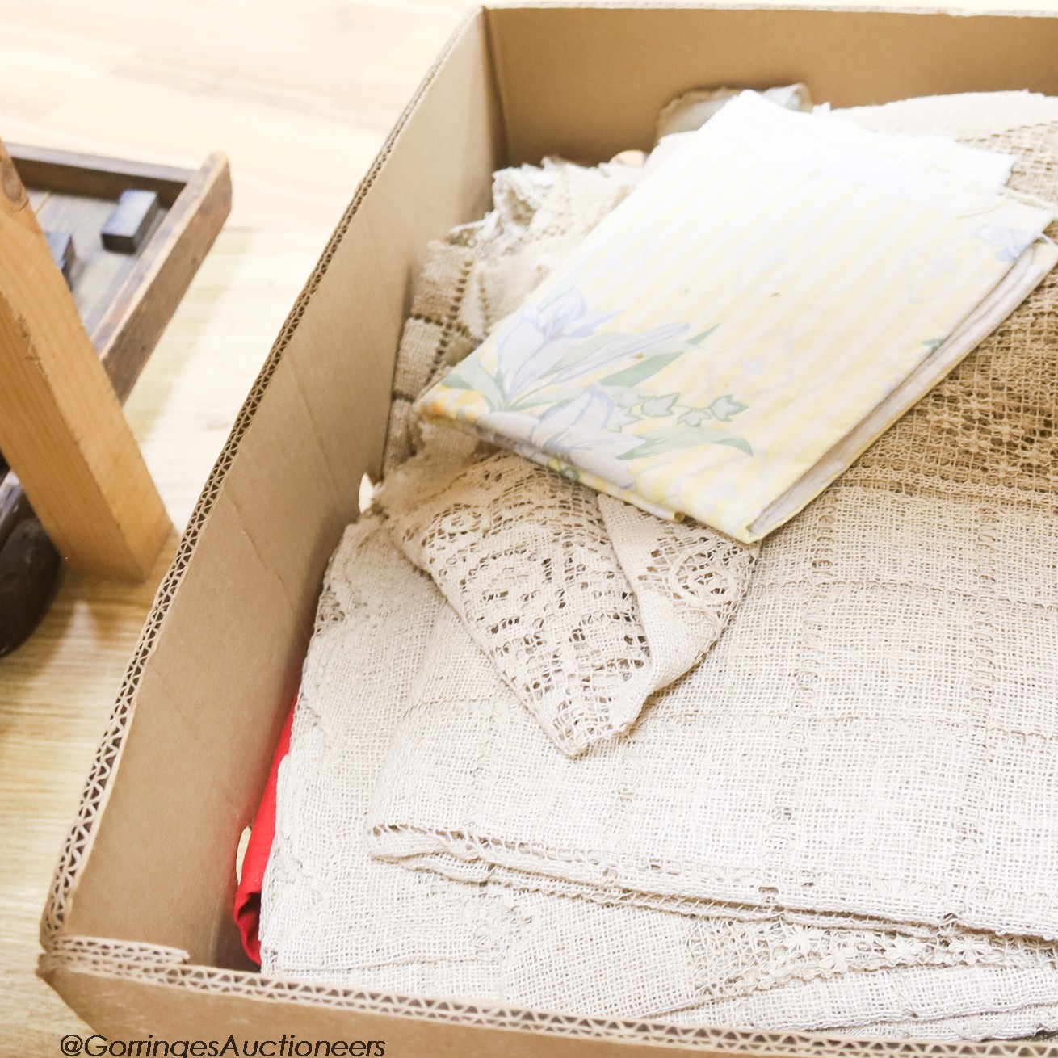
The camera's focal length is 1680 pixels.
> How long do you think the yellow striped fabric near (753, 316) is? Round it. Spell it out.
twenty-eight centimetres
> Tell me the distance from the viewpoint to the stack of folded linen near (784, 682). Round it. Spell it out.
sixty-four centimetres
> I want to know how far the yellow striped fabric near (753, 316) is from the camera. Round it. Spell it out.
seventy-five centimetres
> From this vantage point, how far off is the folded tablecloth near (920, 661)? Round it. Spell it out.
sixty-four centimetres
